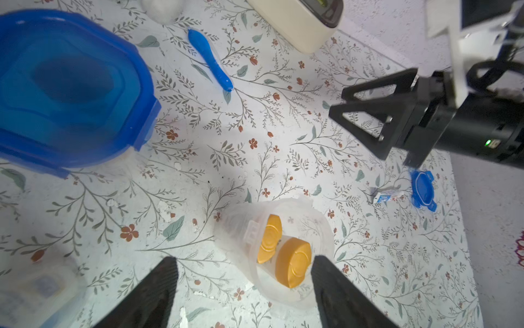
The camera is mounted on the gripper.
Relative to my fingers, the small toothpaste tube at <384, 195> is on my right.
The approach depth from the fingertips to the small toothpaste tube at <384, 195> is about 25.1 cm.
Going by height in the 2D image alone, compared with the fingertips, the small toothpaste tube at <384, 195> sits higher.
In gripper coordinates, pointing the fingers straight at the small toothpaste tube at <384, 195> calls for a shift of 28.6 cm right and 14.3 cm down.
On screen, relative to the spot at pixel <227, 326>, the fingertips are higher.
